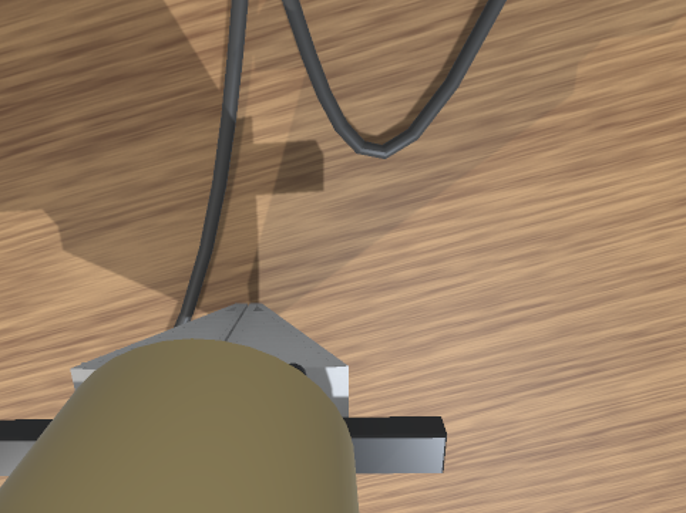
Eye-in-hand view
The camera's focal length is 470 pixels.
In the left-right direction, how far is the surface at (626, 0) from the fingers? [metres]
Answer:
0.100 meters to the right
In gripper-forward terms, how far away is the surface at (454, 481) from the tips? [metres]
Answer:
Approximately 0.009 meters
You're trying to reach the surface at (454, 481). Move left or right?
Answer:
Right
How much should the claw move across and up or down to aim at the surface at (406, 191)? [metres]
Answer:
0.046 meters to the right; 0.040 meters up
